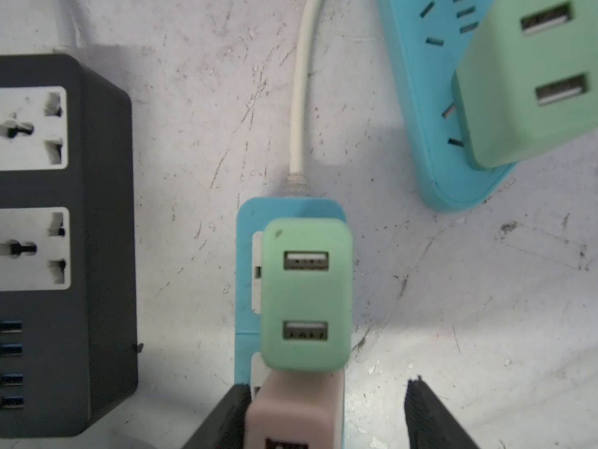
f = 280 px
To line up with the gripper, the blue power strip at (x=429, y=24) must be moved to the left in this image.
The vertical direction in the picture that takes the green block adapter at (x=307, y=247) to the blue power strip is up.
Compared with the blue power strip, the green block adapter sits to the left in the photo.
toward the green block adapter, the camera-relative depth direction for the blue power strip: closer
